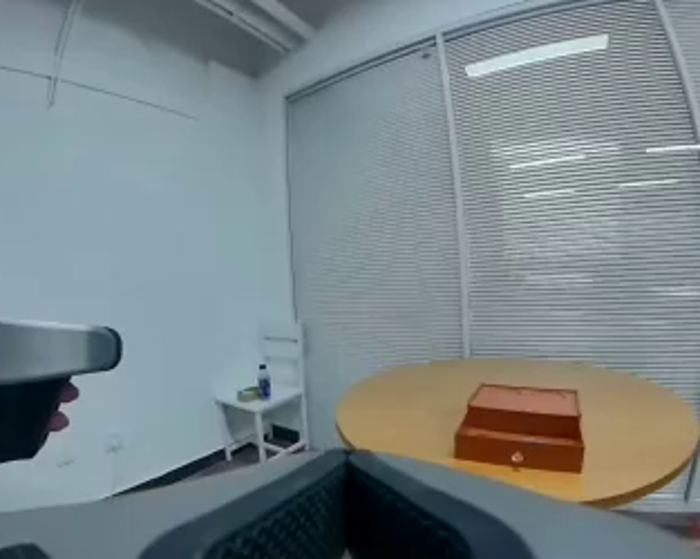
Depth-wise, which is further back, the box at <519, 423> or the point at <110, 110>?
the point at <110, 110>

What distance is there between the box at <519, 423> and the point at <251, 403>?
1.56 metres

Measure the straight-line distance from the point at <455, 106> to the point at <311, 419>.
2.06 metres

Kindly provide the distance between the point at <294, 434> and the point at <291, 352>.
0.62 metres

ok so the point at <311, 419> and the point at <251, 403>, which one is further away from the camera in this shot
the point at <311, 419>

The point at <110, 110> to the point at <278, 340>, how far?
1.69 metres

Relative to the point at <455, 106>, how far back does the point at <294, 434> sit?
0.65 metres

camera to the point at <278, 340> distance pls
2.20 metres

